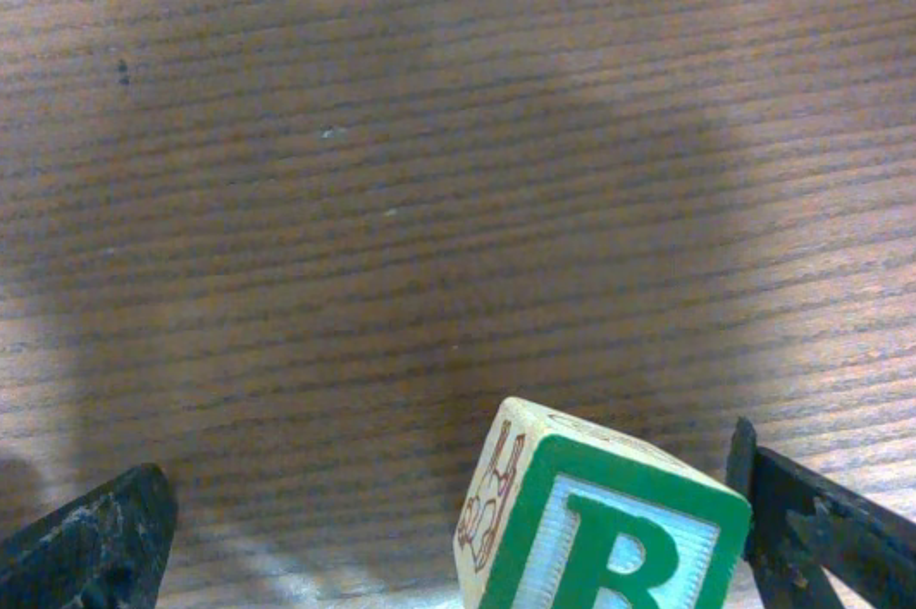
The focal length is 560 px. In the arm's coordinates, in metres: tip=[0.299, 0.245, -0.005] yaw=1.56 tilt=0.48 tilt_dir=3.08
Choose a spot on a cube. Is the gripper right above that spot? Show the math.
Cube: pixel (603, 530)
Going straight down, the gripper lands at: (437, 512)
Error right in the picture ≈ 0.019 m
Error up in the picture ≈ 0.007 m, after correcting for the viewing angle (in raw pixels, the point is below the landing spot)
Picture right, in the arm's axes = (cos(yaw), sin(yaw)) = (cos(1.56), sin(1.56)) = (0.011, 1.000)
Picture up, in the arm's axes = (-sin(yaw), cos(yaw)) = (-1.000, 0.011)
Move = error right × picture right + error up × picture up = 0.019 × (0.011, 1.000) + 0.007 × (-1.000, 0.011) = (-0.007, 0.019) m
Goal = tip + move = (0.299, 0.245) + (-0.007, 0.019) = (0.292, 0.264) m
Distance to move = √((-0.007)² + 0.019²) = 0.02025 m
Lined up (within 0.02 m)? 0.02025 ≥ 0.02, so no
